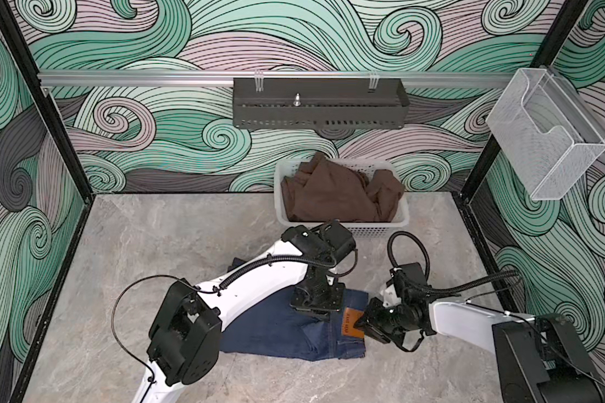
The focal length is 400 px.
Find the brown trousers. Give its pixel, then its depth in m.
(322, 189), 1.135 m
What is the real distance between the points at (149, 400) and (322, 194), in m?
0.731
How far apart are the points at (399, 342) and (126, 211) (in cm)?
84.1
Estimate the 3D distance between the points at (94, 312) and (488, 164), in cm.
116.7
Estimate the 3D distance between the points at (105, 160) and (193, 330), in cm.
84.0
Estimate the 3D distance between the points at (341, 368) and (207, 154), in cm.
69.6
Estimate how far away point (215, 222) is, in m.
1.177
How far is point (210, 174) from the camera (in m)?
1.255
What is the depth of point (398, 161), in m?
1.217
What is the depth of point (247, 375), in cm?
88.0
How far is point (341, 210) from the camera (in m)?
1.120
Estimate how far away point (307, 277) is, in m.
0.659
